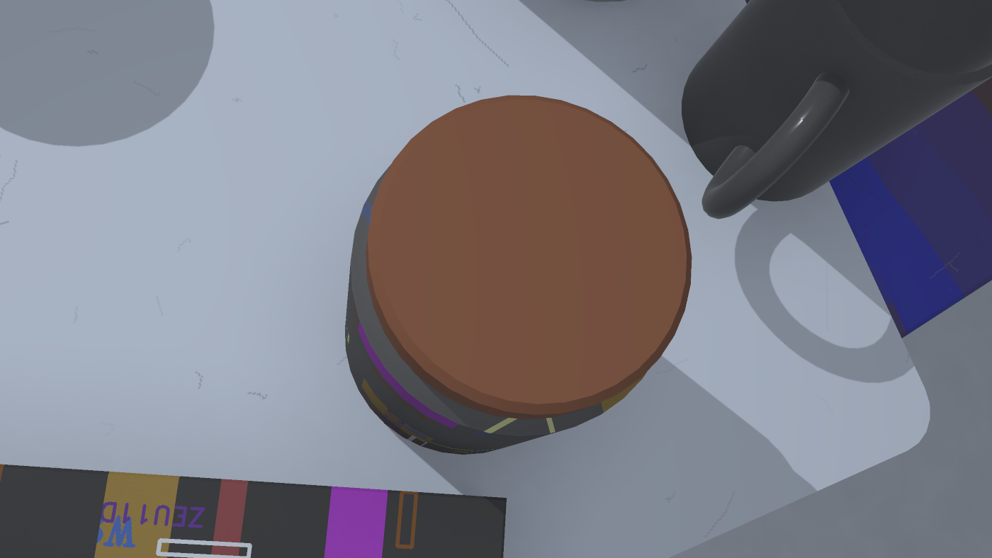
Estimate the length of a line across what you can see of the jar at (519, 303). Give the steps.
Actual size ≈ 7.5 cm
Edges: (461, 106), (558, 431)
Apparent size = √((558 − 461)² + (431 − 106)²) = 339 px
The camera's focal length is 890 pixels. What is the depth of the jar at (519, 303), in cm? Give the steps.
Distance from the camera = focal length × actual size / apparent size = 890 × 7.5 / 339 = 19.7 cm
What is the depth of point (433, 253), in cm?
18.5
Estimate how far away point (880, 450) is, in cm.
31.4
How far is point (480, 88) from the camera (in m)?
0.32
